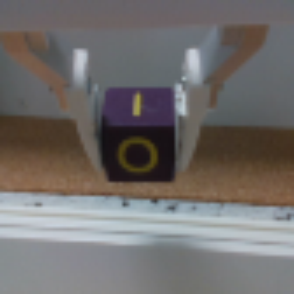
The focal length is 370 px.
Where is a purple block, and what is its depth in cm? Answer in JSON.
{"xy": [138, 134], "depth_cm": 18.4}
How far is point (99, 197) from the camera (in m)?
0.272
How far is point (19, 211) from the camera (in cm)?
26.1
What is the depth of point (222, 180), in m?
0.308
